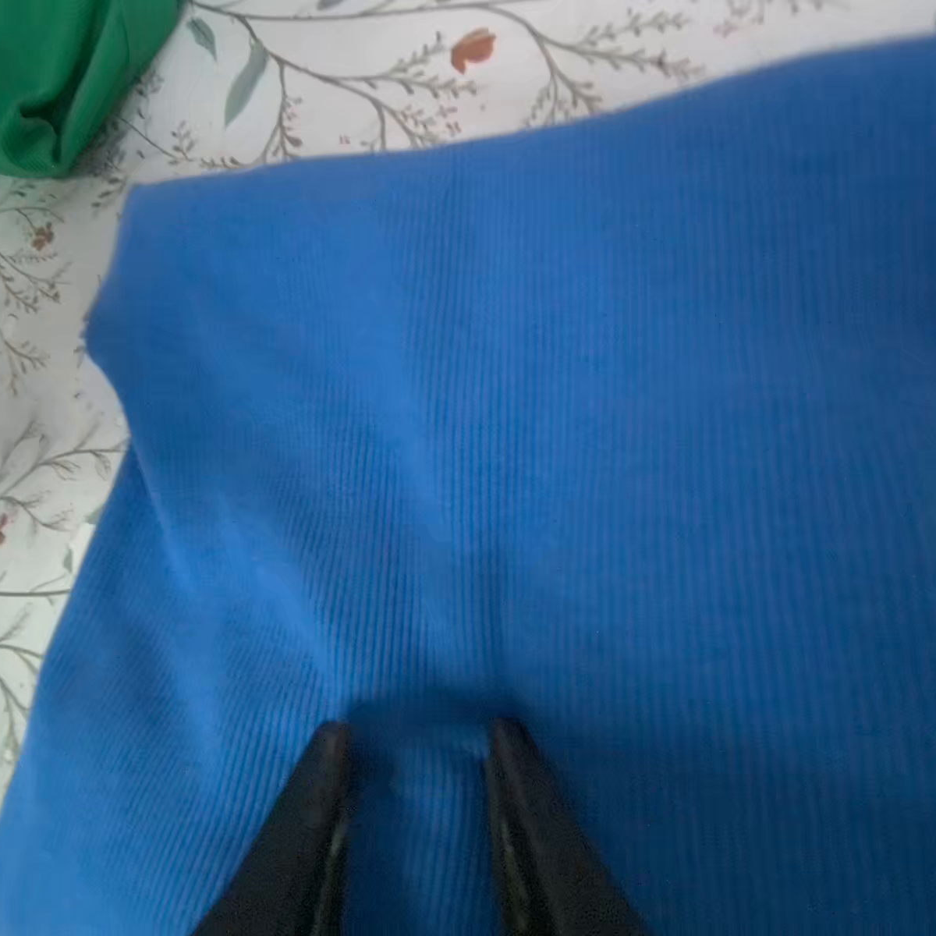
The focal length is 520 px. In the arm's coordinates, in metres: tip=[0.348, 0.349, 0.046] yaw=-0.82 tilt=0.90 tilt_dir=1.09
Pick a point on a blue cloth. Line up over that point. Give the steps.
Blue cloth: at (610, 417)
Going straight down, the gripper lands at: (415, 754)
Offset right in the picture ≈ 0.040 m
Offset up in the picture ≈ 0.053 m
Picture right, in the arm's axes = (cos(yaw), sin(yaw)) = (cos(-0.82), sin(-0.82)) = (0.682, -0.731)
Picture up, in the arm's axes = (-sin(yaw), cos(yaw)) = (0.731, 0.682)
Move = offset right * picture right + offset up * picture up = 0.040 * (0.682, -0.731) + 0.053 * (0.731, 0.682) = (0.066, 0.007) m
Target = tip + move = (0.348, 0.349) + (0.066, 0.007) = (0.414, 0.356) m
Length of the move = sqrt(0.066^2 + 0.007^2) = 0.066 m
Lined up to begin with (within 0.02 m)? 0.066 >= 0.02, so no
